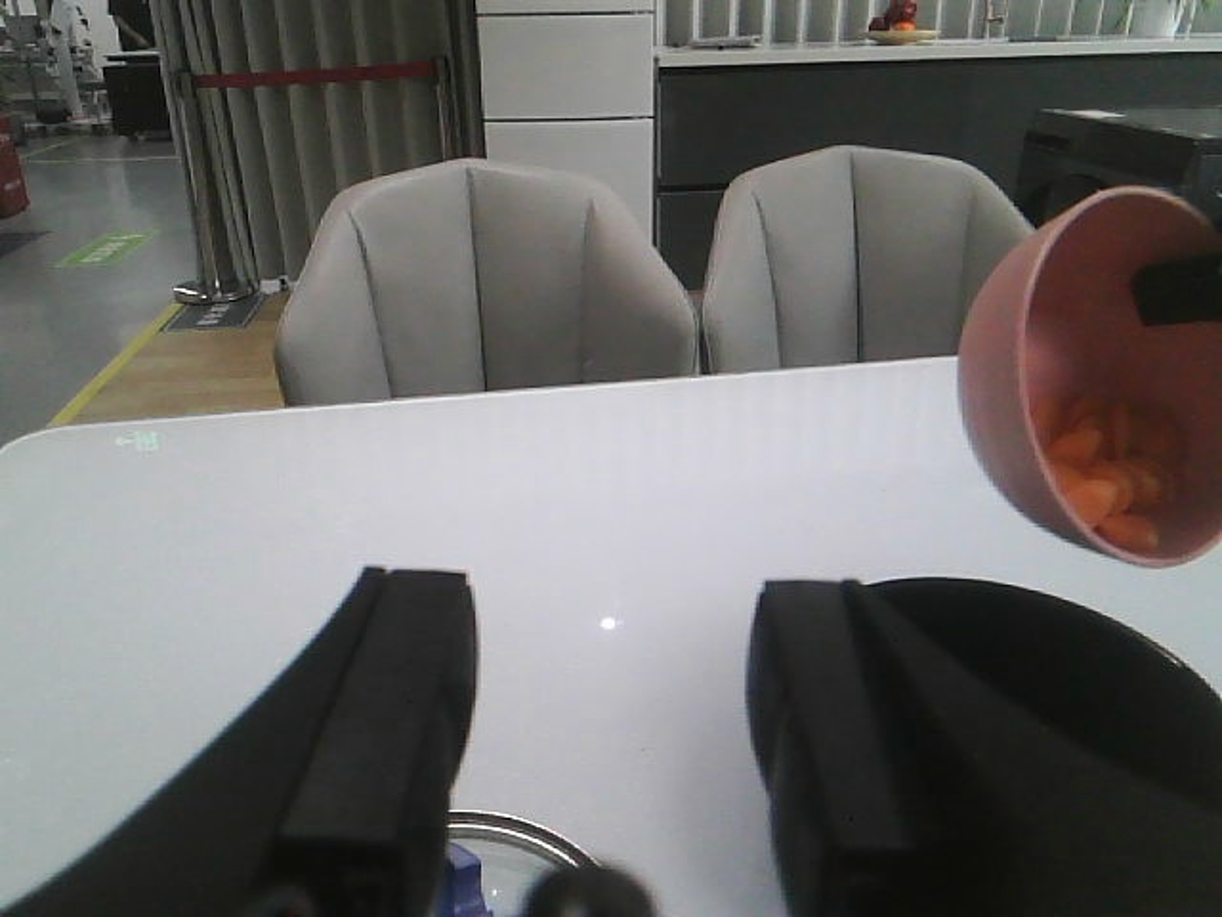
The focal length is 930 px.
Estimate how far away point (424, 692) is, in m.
0.087
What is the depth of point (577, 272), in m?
1.156
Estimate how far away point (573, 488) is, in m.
0.725
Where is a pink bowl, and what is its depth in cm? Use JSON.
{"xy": [1054, 329], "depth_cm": 38.3}
